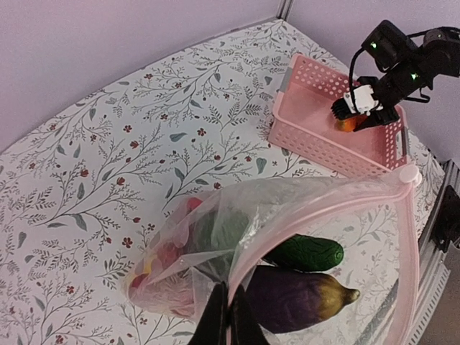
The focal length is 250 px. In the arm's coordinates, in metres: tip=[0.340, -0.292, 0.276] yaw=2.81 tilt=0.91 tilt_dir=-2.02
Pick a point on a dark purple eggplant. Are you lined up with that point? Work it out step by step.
Dark purple eggplant: at (294, 297)
Where the gripper would land, going straight down: (201, 285)
Offset right in the picture: about 0.067 m
Offset up in the picture: about -0.011 m
Picture right, in the arm's axes = (cos(yaw), sin(yaw)) = (cos(2.81), sin(2.81)) = (-0.946, 0.326)
Picture up, in the arm's axes = (-sin(yaw), cos(yaw)) = (-0.326, -0.946)
Move = offset right * picture right + offset up * picture up = 0.067 * (-0.946, 0.326) + (-0.011) * (-0.326, -0.946) = (-0.060, 0.032) m
Target = tip + move = (0.340, -0.292) + (-0.060, 0.032) = (0.280, -0.260) m
Length of the move = sqrt((-0.060)^2 + 0.032^2) = 0.068 m
Lined up (within 0.02 m)? 0.068 >= 0.02, so no
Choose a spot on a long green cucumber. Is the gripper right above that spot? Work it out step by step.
Long green cucumber: at (305, 253)
Where the gripper would land, going straight down: (201, 285)
Offset right in the picture: about 0.083 m
Offset up in the picture: about 0.027 m
Picture right, in the arm's axes = (cos(yaw), sin(yaw)) = (cos(2.81), sin(2.81)) = (-0.946, 0.326)
Picture up, in the arm's axes = (-sin(yaw), cos(yaw)) = (-0.326, -0.946)
Move = offset right * picture right + offset up * picture up = 0.083 * (-0.946, 0.326) + 0.027 * (-0.326, -0.946) = (-0.087, 0.002) m
Target = tip + move = (0.340, -0.292) + (-0.087, 0.002) = (0.253, -0.290) m
Length of the move = sqrt((-0.087)^2 + 0.002^2) = 0.087 m
Lined up (within 0.02 m)? 0.087 >= 0.02, so no
